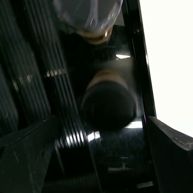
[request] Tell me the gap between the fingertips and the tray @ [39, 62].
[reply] 11.0 centimetres
